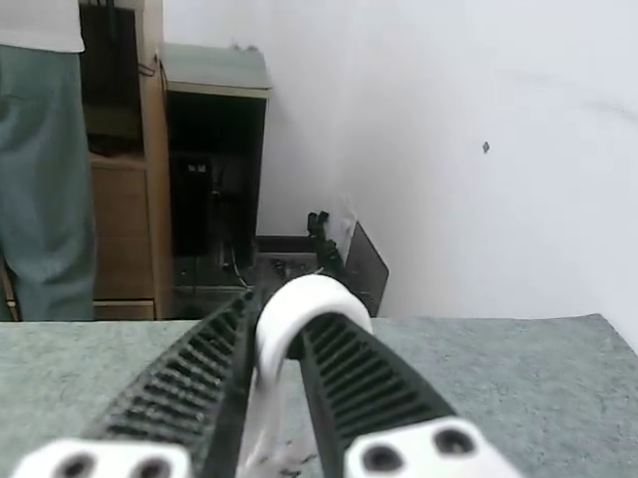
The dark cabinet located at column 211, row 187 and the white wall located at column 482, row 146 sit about 35 inches from each other.
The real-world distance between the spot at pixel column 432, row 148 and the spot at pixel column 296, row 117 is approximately 26 inches.
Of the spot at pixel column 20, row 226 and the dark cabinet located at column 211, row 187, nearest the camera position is the spot at pixel column 20, row 226.
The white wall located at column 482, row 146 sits 33 inches from the camera.
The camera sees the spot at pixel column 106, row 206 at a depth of 42 inches.
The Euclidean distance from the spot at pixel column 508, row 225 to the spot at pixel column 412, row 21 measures 24 inches.
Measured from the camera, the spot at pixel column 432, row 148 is 40 inches away.
